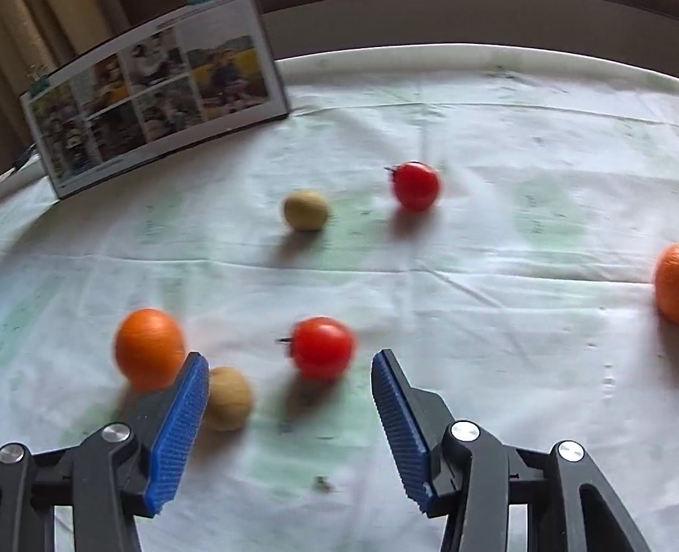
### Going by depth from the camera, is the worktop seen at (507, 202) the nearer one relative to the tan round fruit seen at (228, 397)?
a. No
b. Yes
a. No

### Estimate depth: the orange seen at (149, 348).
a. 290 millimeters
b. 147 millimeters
b. 147 millimeters

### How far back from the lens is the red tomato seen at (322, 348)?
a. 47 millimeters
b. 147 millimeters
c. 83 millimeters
b. 147 millimeters

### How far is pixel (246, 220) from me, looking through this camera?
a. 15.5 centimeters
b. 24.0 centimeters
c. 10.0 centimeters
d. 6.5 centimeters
b. 24.0 centimeters

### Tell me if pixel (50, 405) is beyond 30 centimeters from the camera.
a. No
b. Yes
a. No

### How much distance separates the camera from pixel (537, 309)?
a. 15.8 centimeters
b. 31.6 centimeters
a. 15.8 centimeters

